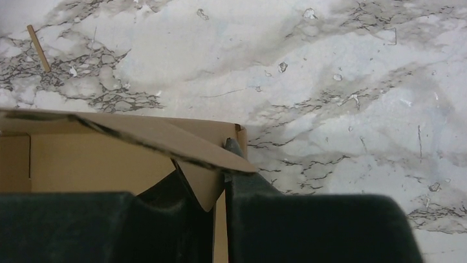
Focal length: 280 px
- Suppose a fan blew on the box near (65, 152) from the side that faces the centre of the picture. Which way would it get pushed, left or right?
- Left.
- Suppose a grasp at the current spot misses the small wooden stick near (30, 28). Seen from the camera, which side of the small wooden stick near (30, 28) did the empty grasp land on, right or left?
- Right.
